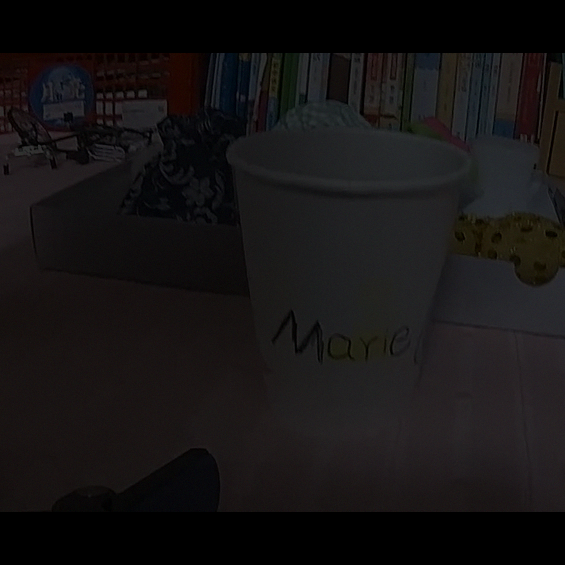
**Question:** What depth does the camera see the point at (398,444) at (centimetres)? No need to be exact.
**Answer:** Roughly 19 cm.

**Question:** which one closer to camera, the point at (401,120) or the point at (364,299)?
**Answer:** The point at (364,299).

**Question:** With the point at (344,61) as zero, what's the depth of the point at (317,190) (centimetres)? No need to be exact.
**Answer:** Roughly -47 cm.

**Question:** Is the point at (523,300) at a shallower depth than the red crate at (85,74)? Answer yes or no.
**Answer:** Yes.

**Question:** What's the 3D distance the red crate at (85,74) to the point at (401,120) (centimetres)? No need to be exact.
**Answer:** Roughly 38 cm.

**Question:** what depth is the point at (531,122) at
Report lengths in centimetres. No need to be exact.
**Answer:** Roughly 56 cm.

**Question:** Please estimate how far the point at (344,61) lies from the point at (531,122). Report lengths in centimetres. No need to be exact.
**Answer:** Roughly 21 cm.

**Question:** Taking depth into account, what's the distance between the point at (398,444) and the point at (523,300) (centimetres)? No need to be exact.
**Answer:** Roughly 10 cm.

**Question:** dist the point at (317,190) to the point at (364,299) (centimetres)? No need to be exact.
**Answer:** Roughly 3 cm.

